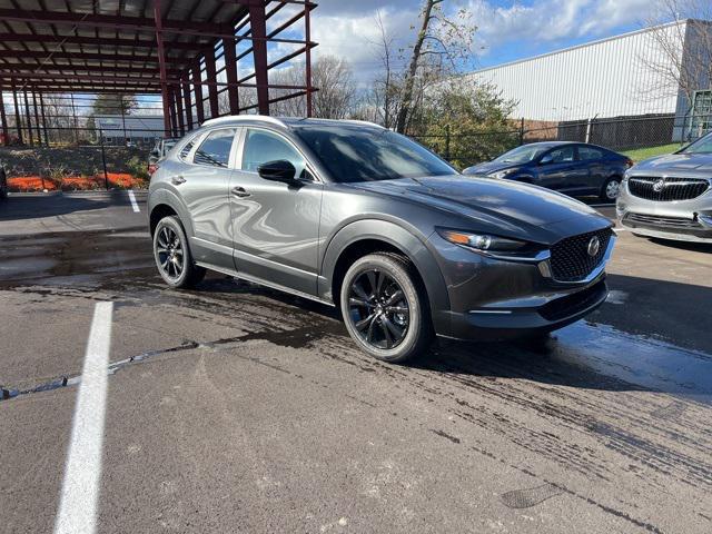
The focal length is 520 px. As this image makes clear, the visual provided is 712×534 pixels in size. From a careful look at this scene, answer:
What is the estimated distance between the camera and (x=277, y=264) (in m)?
4.24

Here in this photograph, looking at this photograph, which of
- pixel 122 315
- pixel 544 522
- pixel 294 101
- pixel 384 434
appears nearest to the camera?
pixel 544 522

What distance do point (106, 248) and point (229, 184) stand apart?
13.5 ft

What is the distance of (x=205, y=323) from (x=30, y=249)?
4.80 metres

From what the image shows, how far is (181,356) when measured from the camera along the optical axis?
12.3 ft

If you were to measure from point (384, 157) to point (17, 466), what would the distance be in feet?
11.0

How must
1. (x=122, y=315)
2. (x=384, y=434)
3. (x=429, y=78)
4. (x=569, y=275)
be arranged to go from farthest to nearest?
(x=429, y=78) > (x=122, y=315) > (x=569, y=275) > (x=384, y=434)

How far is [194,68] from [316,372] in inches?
1004

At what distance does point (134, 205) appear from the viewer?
12586mm

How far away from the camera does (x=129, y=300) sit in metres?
5.15

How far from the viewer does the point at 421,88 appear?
2370 cm

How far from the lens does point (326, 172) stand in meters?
3.95

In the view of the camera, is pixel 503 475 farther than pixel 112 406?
No

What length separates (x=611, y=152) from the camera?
479 inches

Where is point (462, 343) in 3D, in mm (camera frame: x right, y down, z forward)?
(821, 589, 3982)

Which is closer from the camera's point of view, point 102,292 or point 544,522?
point 544,522

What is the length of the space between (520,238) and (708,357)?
1.81 metres

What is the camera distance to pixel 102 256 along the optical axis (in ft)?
23.7

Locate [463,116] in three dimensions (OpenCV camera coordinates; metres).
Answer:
(4.72, -6.63, 22.66)

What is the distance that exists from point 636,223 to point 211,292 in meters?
5.91

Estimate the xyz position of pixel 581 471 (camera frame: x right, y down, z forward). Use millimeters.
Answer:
(1072, 971, 2451)

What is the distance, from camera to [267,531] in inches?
81.0
